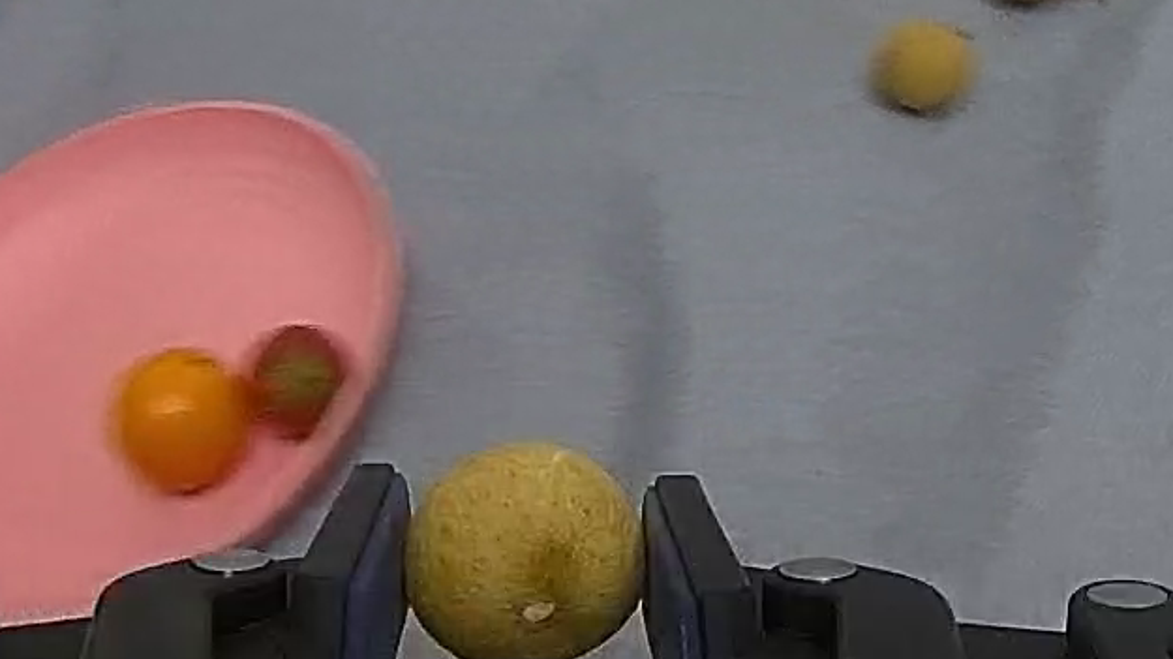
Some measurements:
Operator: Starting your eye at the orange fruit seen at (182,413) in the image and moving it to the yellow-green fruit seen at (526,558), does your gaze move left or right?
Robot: Right.
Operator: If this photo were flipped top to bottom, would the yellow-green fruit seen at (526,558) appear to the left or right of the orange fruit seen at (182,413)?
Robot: Right.
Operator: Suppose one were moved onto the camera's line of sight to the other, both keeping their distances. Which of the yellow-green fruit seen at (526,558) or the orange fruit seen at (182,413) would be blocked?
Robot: The orange fruit.
